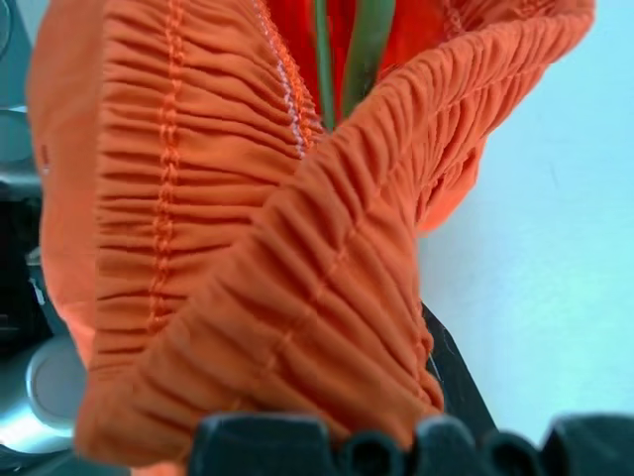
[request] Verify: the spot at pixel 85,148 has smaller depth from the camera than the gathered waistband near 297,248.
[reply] no
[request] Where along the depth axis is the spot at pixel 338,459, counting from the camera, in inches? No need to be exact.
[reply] 2 in
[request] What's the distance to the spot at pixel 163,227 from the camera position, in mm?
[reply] 95 mm
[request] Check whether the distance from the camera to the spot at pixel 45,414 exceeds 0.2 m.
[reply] yes
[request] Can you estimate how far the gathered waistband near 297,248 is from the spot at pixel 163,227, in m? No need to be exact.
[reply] 0.03 m
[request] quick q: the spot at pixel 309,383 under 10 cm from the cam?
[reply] yes
